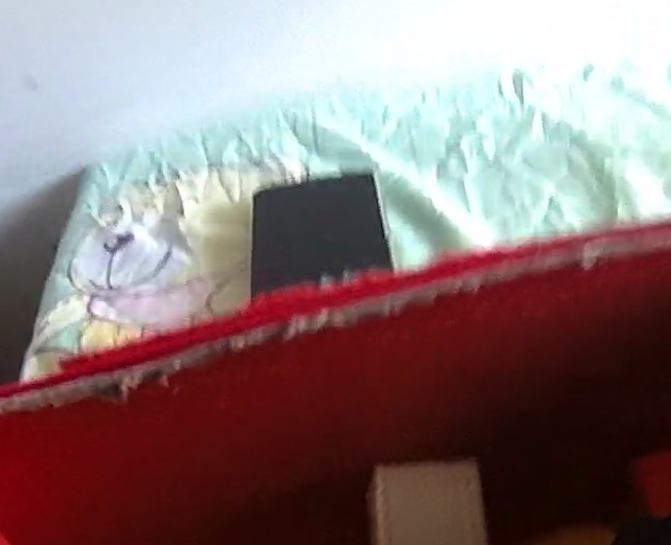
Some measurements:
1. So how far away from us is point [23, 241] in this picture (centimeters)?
~61.5cm.
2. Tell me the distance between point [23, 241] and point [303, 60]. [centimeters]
~26.8cm.
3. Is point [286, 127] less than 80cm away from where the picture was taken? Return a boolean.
True
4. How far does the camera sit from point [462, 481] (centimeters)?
~21.1cm.
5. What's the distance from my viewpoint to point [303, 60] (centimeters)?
~55.9cm.
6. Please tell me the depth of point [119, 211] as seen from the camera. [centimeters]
~50.5cm.
